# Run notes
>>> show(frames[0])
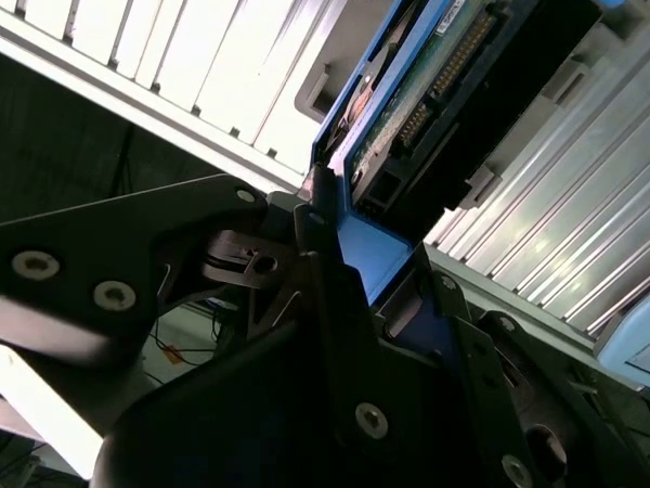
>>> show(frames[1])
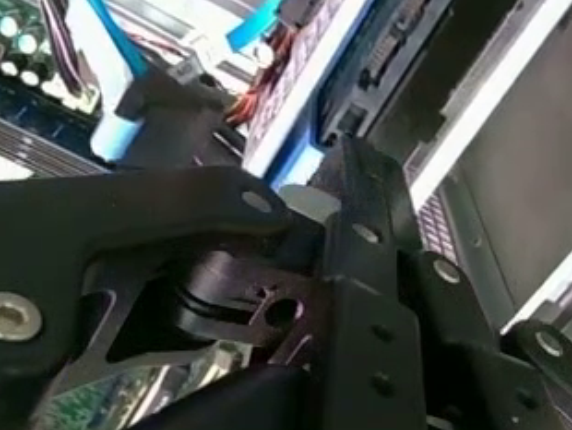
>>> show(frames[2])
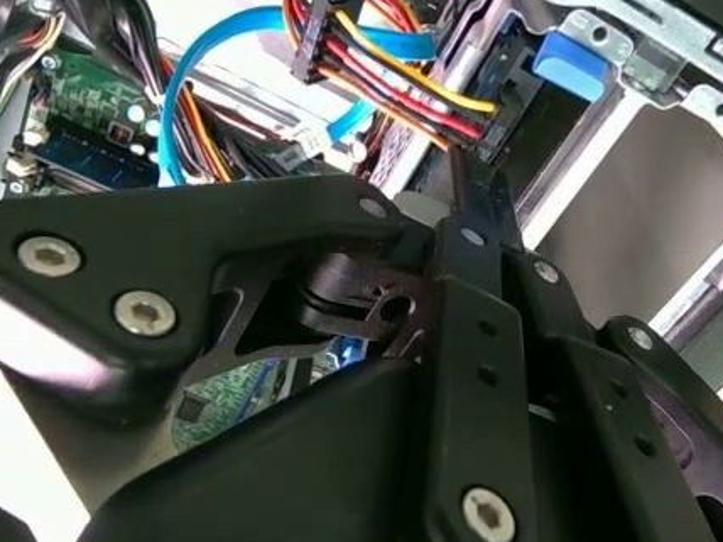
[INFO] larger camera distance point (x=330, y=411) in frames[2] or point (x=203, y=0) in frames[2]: Point (x=203, y=0) in frames[2].
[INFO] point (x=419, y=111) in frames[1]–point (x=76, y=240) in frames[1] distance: 11 centimetres.
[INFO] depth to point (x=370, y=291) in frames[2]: 11 centimetres.
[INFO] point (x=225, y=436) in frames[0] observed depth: 6 centimetres.
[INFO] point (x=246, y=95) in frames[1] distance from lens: 27 centimetres.
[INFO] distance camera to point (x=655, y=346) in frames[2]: 12 centimetres.
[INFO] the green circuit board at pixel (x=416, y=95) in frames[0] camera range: 12 centimetres.
